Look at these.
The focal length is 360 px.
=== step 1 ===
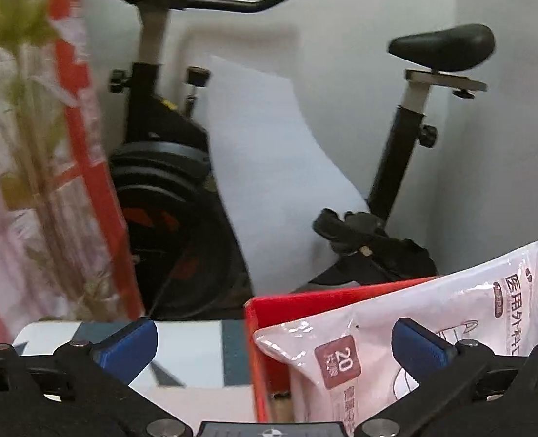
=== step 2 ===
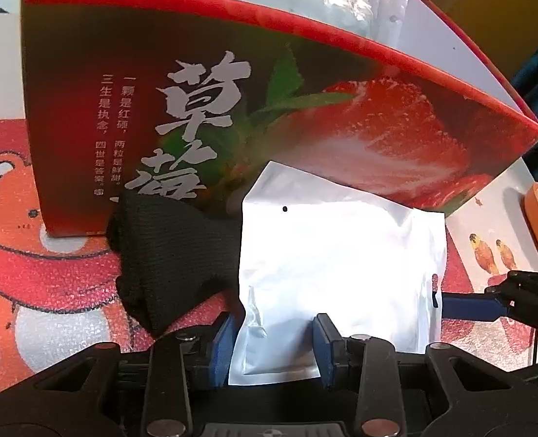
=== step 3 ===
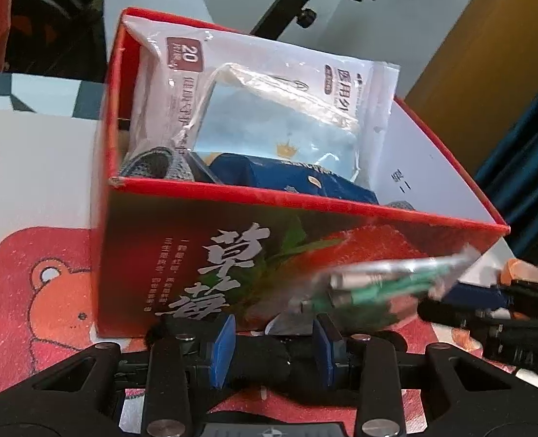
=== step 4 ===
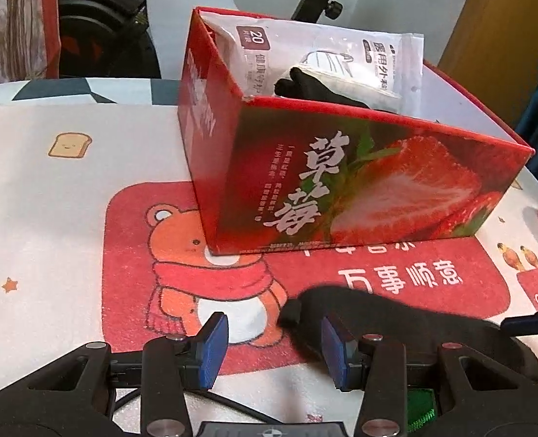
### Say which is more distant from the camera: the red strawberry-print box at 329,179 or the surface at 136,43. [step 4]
the surface at 136,43

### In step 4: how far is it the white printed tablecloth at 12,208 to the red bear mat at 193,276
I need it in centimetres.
16.7 cm

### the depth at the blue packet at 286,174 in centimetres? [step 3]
26.0 cm

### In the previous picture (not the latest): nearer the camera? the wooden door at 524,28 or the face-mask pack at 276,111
the face-mask pack

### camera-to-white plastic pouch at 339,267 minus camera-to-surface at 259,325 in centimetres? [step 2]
3.2 cm

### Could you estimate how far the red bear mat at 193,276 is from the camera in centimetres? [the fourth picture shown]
25.4 cm

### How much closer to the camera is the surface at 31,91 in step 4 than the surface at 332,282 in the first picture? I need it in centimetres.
45.2 cm

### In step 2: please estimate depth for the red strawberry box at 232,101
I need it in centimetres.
12.2 cm

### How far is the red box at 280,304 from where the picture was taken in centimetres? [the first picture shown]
25.1 cm

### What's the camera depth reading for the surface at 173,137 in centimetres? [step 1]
76.4 cm

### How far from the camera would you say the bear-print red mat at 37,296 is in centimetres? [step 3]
19.8 cm

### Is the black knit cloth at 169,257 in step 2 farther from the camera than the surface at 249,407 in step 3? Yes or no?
no

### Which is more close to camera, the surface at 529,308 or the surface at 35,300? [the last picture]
the surface at 35,300

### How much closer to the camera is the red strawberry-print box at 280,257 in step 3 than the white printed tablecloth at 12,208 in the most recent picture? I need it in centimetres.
6.5 cm

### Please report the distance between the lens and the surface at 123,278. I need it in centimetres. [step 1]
71.6 cm

